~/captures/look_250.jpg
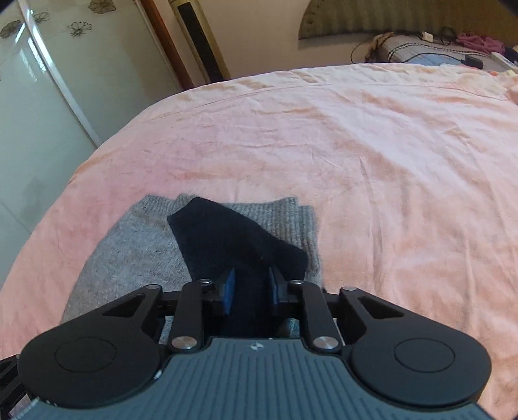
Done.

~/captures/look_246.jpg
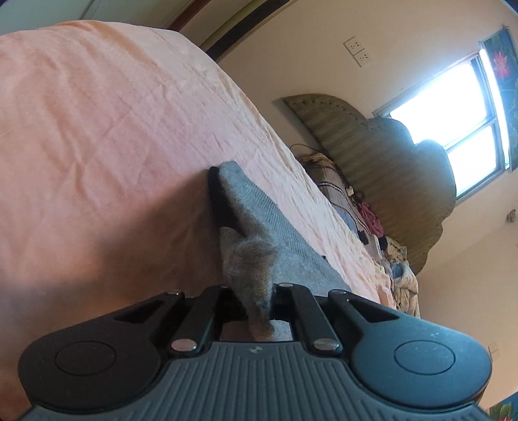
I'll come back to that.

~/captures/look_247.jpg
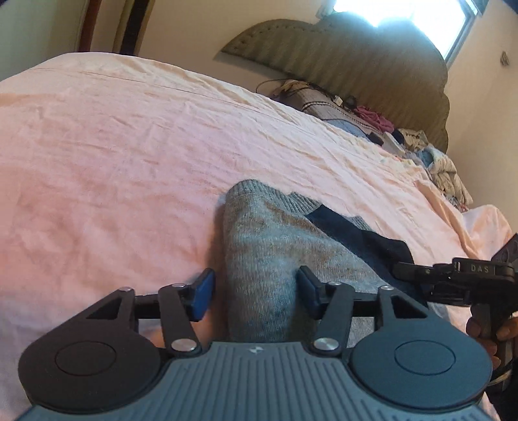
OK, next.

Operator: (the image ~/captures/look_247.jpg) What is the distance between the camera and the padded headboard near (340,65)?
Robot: 1.110 metres.
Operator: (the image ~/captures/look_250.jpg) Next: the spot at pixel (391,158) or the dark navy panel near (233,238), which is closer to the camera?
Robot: The dark navy panel near (233,238).
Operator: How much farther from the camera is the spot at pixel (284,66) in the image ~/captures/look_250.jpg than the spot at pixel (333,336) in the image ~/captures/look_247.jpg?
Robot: 1.034 metres.
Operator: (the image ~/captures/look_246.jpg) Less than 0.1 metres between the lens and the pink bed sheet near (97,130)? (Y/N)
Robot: N.
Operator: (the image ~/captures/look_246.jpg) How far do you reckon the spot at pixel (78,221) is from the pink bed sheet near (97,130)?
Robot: 0.095 metres.
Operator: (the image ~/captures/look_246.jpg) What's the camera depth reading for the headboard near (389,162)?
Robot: 1.362 metres.
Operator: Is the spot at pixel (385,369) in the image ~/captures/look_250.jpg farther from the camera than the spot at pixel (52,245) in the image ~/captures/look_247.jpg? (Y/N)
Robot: N.
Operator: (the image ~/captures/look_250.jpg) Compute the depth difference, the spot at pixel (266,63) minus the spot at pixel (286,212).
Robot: 0.917 metres.
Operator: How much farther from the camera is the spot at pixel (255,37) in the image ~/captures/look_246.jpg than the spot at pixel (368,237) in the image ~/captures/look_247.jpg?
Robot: 0.758 metres.
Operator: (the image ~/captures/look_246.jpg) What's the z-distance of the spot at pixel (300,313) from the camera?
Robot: 0.078 metres.
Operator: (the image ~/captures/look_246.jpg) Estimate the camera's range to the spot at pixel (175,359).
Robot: 0.053 metres.
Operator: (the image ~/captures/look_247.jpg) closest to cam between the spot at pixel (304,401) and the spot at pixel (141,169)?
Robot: The spot at pixel (304,401).
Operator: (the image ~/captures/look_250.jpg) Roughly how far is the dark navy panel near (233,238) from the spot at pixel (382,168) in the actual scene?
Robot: 0.157 metres.
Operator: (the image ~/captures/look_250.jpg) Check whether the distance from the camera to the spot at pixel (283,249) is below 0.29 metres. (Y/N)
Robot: Y.
